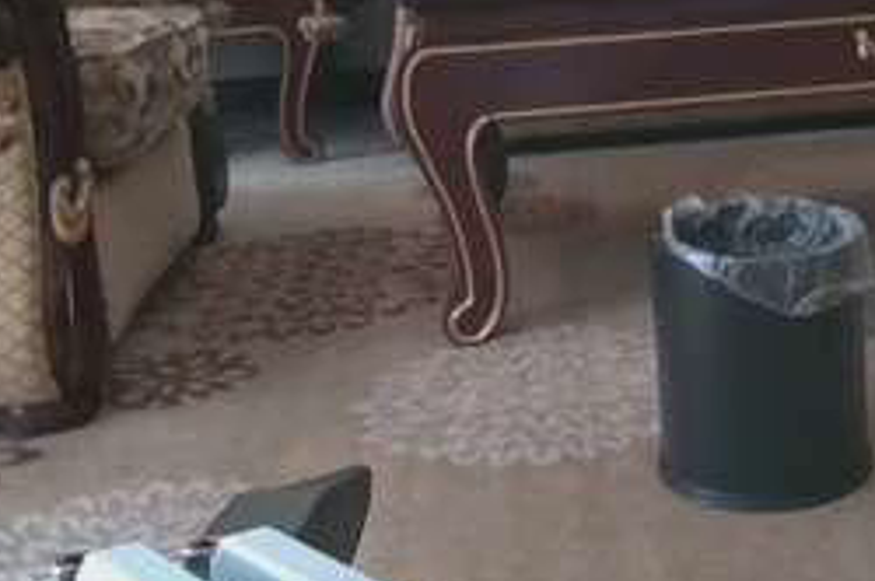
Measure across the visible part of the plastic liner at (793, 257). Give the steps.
Actual size ~ 19.3 cm
Opposite edges: (677, 257), (869, 257)
Size in the image = 869 - 677 = 192 px
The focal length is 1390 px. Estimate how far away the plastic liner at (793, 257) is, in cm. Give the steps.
Distance = focal length * actual size / size in the image = 1390 * 19.3 / 192 = 139.7 cm
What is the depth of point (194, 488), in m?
1.500
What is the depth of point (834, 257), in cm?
133.0
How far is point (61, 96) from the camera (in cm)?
166.4
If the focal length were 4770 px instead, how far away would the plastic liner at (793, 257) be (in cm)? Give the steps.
Distance = focal length * actual size / size in the image = 4770 * 19.3 / 192 = 479.5 cm
